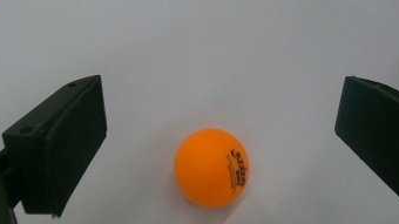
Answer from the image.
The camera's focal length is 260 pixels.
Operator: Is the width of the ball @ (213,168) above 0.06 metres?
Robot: no
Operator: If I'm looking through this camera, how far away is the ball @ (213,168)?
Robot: The ball @ (213,168) lies at roughly 0.121 metres from the camera.
